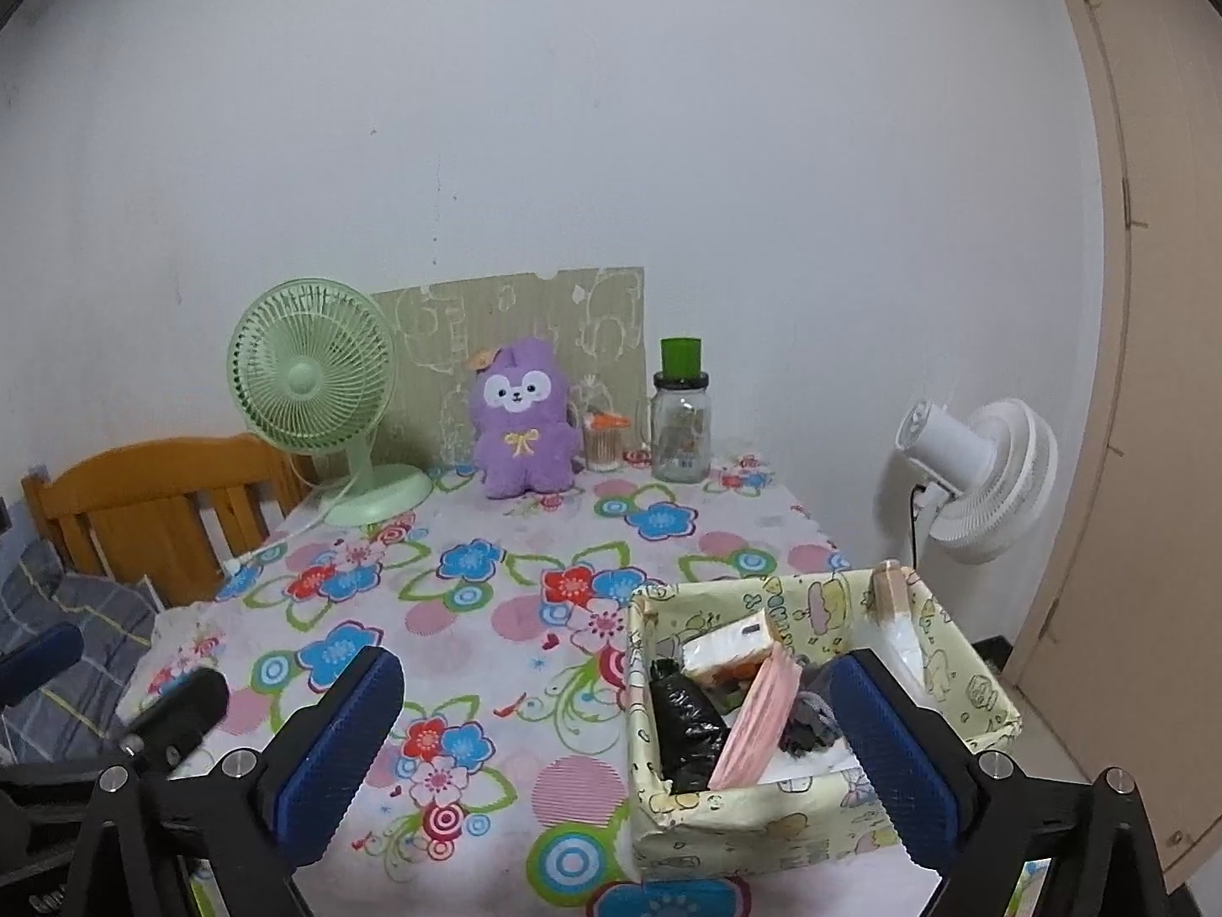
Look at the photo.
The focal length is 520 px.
from the camera's view, the purple plush toy @ (526, 421) is, relative to the green desk fan @ (316, 399), on the right.
the depth move for the green desk fan @ (316, 399) to reach the pale yellow patterned box @ (813, 804), relative to the camera, is closer
Vertical direction in the photo, the purple plush toy @ (526, 421) to the pale yellow patterned box @ (813, 804): down.
Horizontal move in the image needed to bring the purple plush toy @ (526, 421) to the pale yellow patterned box @ (813, 804): right.
